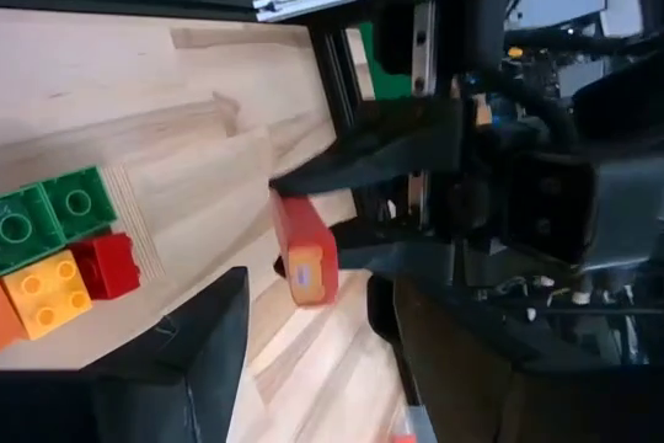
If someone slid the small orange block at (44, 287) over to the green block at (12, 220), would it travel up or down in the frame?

Up.

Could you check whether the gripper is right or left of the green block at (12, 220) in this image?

Right.

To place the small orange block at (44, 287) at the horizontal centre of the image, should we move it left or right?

Right.

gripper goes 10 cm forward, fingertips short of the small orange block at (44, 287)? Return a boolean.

False

